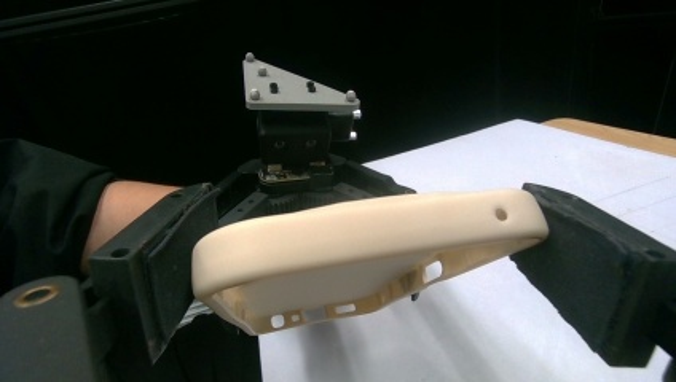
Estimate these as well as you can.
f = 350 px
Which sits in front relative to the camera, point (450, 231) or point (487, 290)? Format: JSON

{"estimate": "point (450, 231)"}

